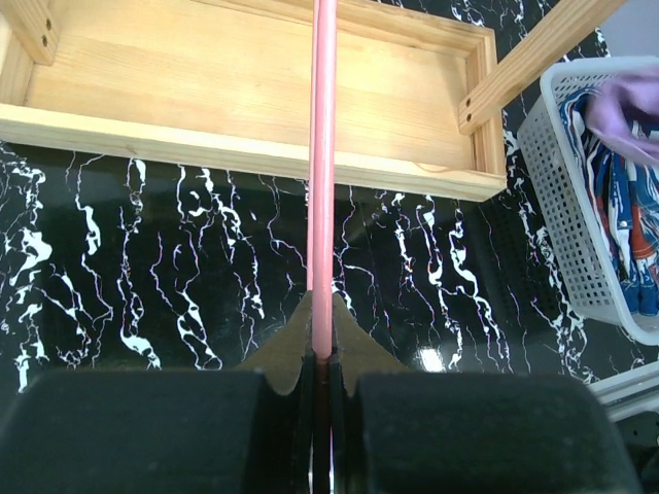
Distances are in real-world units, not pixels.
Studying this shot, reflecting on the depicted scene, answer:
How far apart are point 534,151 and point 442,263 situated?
0.673 ft

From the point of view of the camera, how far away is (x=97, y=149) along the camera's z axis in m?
0.426

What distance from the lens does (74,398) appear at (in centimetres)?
3.3

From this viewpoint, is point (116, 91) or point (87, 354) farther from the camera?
point (116, 91)

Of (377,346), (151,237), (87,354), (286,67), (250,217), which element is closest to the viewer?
(377,346)

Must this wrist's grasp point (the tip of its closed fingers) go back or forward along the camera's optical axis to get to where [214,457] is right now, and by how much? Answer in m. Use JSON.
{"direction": "back", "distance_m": 0.107}

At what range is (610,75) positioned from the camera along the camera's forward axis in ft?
1.704

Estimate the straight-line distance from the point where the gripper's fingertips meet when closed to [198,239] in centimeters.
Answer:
32.7

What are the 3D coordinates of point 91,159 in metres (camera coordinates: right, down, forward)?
(-0.261, -0.100, 0.432)

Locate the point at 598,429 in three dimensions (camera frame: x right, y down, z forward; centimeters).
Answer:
(2.1, 1.4, 3.1)

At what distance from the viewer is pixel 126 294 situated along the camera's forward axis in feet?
1.346

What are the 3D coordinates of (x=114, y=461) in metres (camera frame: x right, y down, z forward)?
(-0.016, 0.016, 0.030)

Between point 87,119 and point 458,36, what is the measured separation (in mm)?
475

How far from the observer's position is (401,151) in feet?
1.713

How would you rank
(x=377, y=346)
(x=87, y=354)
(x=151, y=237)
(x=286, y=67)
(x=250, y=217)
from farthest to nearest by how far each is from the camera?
1. (x=286, y=67)
2. (x=250, y=217)
3. (x=151, y=237)
4. (x=87, y=354)
5. (x=377, y=346)

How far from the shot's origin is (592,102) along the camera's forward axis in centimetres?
44.6

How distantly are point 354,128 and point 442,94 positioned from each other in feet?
0.484

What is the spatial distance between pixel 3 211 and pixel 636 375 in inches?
30.92

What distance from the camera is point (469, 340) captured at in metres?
0.491

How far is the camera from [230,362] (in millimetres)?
82

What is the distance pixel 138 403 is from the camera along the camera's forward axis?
0.106ft

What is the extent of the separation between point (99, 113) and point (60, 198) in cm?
10.3

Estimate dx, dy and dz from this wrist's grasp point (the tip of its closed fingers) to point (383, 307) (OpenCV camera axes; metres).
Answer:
(0.064, 0.047, 0.325)

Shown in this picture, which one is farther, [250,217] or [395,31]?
[395,31]

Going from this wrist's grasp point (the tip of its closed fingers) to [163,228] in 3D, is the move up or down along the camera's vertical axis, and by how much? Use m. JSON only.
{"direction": "up", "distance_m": 0.043}

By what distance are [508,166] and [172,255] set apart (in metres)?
0.462

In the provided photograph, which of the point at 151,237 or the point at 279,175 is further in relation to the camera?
the point at 279,175
